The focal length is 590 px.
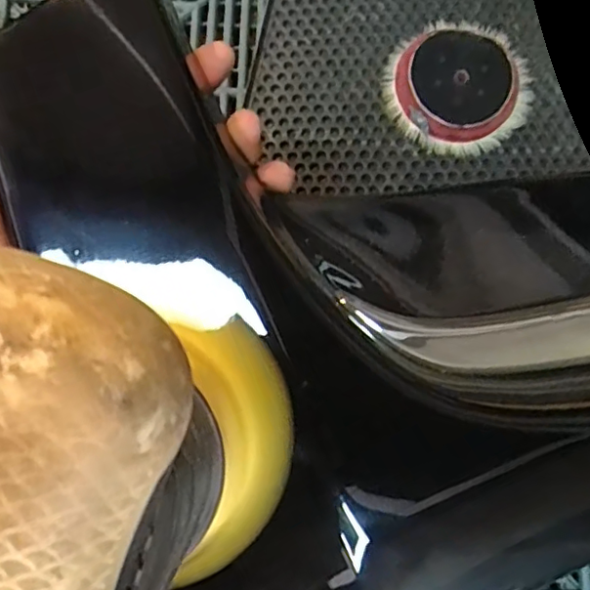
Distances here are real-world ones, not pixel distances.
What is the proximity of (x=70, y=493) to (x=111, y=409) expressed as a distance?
0.047ft

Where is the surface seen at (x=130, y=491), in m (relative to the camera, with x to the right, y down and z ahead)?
(-0.026, 0.032, 0.094)

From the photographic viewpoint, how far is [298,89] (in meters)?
0.444

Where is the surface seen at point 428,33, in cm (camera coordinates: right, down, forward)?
(10.0, -19.6, 43.9)

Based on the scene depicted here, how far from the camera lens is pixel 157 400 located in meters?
0.093

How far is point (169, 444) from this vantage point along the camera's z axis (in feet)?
0.320

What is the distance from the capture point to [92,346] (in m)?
0.088

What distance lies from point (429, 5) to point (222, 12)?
6.45 inches

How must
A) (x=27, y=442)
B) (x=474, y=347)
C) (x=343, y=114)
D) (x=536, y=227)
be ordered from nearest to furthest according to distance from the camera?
1. (x=27, y=442)
2. (x=474, y=347)
3. (x=536, y=227)
4. (x=343, y=114)

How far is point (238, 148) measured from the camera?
26.9 centimetres

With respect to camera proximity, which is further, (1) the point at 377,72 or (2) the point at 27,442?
(1) the point at 377,72

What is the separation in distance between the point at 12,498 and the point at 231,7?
0.462 m

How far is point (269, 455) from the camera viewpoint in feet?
0.688

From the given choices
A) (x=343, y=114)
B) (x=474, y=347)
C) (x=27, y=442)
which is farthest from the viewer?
(x=343, y=114)

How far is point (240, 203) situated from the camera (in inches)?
10.43

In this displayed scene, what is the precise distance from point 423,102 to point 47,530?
0.394 metres

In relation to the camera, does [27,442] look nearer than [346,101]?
Yes

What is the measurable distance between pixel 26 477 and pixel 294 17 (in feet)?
1.460

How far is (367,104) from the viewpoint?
0.440 m

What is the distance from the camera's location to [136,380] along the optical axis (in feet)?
0.295

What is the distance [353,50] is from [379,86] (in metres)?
0.037

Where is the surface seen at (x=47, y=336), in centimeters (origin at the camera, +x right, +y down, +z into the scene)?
(-3.6, 0.6, 8.6)

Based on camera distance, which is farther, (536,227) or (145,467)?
(536,227)
